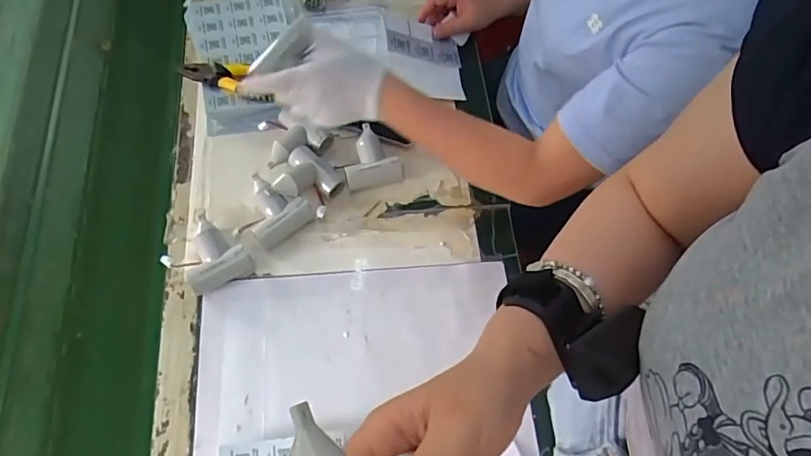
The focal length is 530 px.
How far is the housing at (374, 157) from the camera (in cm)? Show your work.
Endpoints: (367, 123), (367, 189)
Actual size ≈ 9.0 cm
Apparent size = 189 − 123 = 66 px
Depth = focal length × actual size / apparent size = 530 × 9.0 / 66 = 72.3 cm
